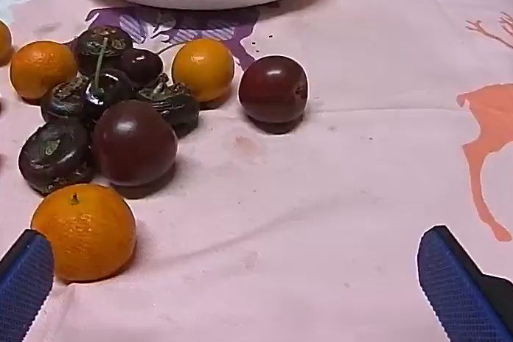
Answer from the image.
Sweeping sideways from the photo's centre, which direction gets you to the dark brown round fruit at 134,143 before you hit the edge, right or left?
Left.
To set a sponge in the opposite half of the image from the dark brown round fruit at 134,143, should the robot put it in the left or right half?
Right.
